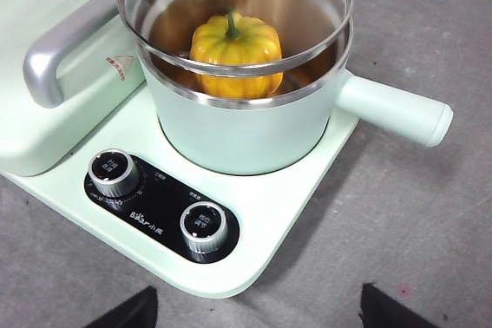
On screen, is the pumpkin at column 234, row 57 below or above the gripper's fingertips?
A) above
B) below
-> A
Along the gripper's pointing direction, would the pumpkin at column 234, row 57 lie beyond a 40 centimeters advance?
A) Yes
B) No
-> B
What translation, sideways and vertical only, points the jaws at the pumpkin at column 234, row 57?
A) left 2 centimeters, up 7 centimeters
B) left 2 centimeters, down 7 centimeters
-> A
